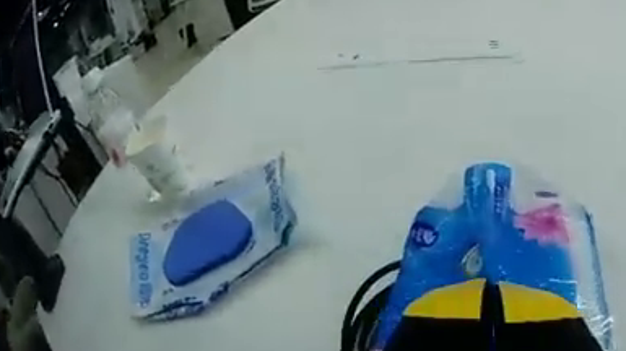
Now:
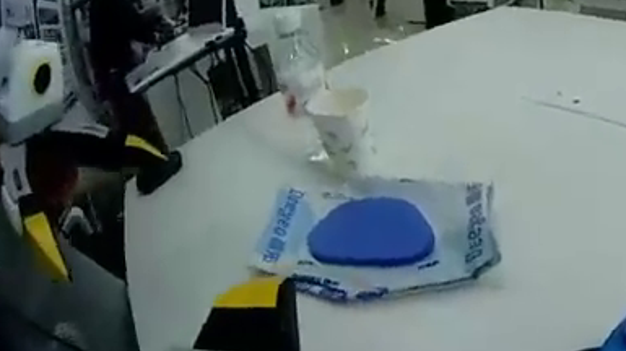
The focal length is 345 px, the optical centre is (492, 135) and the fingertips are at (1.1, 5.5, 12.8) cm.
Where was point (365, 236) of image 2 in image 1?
[200, 246]
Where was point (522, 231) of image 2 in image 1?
[320, 187]
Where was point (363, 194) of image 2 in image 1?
[190, 210]
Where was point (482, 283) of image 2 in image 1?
[294, 245]
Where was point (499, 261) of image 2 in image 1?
[297, 219]
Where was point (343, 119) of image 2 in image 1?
[153, 147]
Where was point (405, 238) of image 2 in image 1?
[229, 233]
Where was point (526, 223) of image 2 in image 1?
[322, 179]
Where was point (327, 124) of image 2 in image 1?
[144, 160]
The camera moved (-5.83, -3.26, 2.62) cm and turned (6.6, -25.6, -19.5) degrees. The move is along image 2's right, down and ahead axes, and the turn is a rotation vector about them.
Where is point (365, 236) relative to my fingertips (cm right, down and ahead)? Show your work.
In image 1: (200, 246)
Lens distortion: too large to triangulate
Depth by eye ~ 26.5 cm
Right of the camera ~ -10.7 cm
Down from the camera ~ 8.5 cm
From the fingertips = (right, down, depth) - fingertips = (-10.7, 8.5, 26.5) - (1.1, 5.5, 12.8) = (-11.8, 3.0, 13.7) cm
Would the fingertips close on that exact spot? no
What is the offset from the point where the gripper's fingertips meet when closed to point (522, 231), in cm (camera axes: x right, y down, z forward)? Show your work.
In image 1: (320, 187)
Lens distortion: too large to triangulate
Depth by eye ~ 28.2 cm
Right of the camera ~ 2.5 cm
Down from the camera ~ 8.1 cm
From the fingertips = (right, down, depth) - fingertips = (2.5, 8.1, 28.2) - (1.1, 5.5, 12.8) = (1.4, 2.6, 15.4) cm
Would the fingertips close on that exact spot? no
